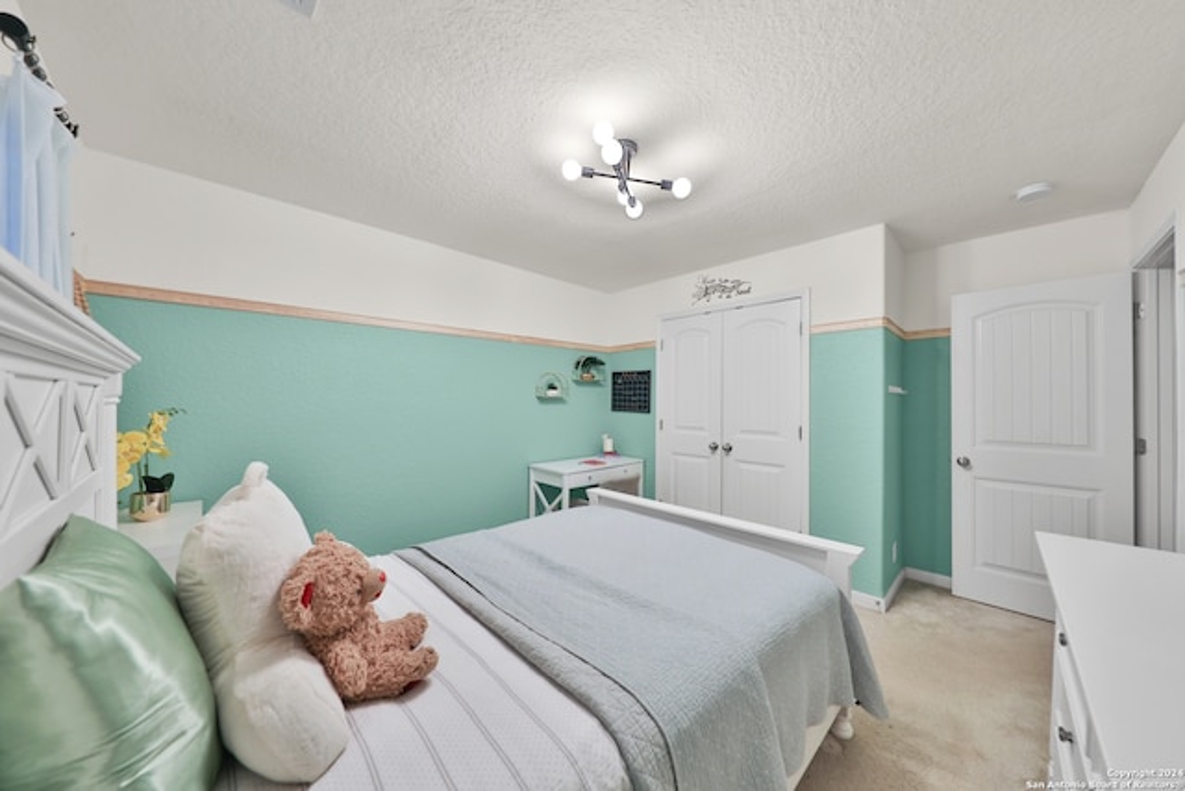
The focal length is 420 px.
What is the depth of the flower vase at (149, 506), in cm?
175.7
